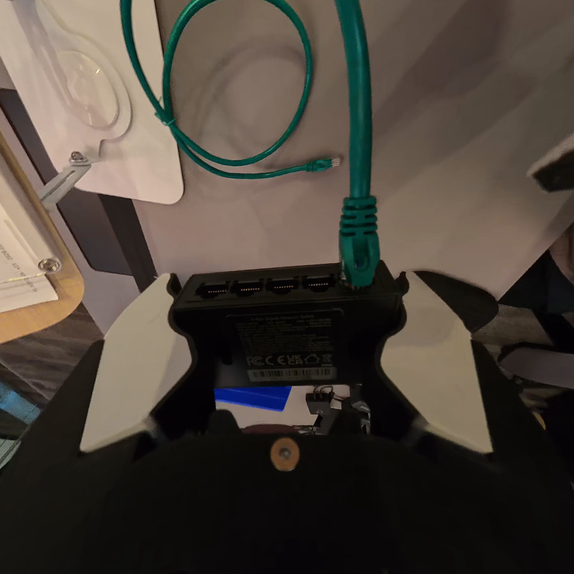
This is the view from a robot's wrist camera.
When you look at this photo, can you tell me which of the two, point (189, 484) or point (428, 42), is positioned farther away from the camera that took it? point (428, 42)
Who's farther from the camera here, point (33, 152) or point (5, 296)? point (33, 152)
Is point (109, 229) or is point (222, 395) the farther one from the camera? point (222, 395)
